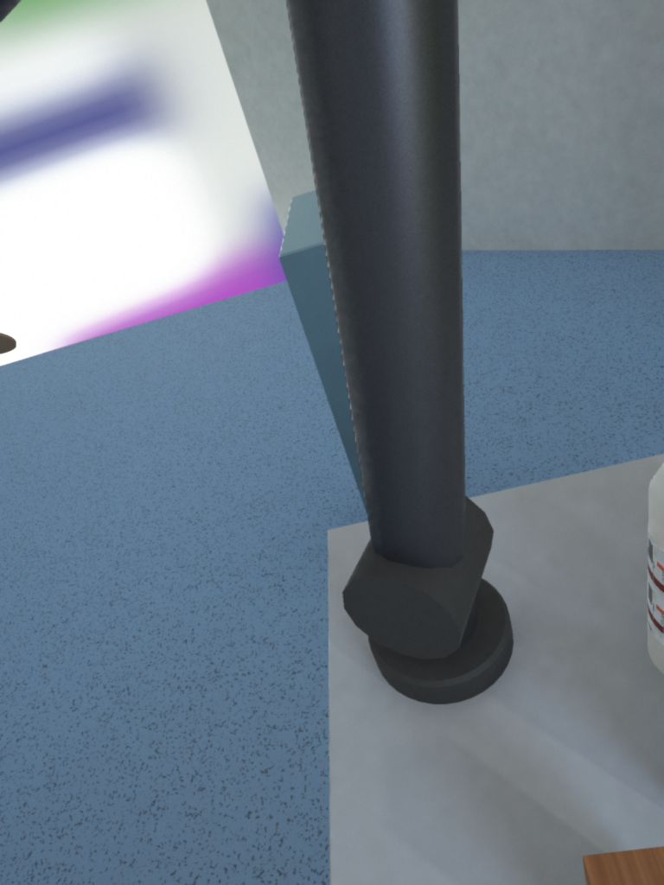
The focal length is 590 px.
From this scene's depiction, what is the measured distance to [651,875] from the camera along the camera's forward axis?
34.5 centimetres

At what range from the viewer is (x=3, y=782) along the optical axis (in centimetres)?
169.3

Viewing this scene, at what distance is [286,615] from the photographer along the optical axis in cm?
189.5

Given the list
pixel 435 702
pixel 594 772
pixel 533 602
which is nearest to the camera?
pixel 594 772

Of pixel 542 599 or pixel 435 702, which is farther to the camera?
pixel 542 599

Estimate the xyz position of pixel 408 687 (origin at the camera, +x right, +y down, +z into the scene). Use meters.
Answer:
(0.070, 0.225, 0.545)

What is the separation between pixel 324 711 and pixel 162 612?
76.3cm

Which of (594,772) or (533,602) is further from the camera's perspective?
(533,602)

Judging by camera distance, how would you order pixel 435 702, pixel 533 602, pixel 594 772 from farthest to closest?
pixel 533 602 → pixel 435 702 → pixel 594 772

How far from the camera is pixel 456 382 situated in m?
0.39

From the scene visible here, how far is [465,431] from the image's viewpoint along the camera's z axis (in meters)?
2.42

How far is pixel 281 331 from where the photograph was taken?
3.89 meters

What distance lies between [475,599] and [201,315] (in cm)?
436.7

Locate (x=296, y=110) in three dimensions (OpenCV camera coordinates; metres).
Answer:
(-0.269, -2.491, 4.444)

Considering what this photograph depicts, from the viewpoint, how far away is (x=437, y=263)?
331 mm

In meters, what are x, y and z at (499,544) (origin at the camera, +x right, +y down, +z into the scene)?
(0.193, 0.118, 0.683)

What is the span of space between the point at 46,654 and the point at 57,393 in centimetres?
252.7

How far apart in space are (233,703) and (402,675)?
4.283 feet

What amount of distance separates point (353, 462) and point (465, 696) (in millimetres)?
1023

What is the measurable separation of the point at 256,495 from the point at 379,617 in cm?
199.4

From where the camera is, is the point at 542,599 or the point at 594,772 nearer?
the point at 594,772

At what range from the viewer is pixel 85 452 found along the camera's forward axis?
3272 mm

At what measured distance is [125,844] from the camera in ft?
4.75
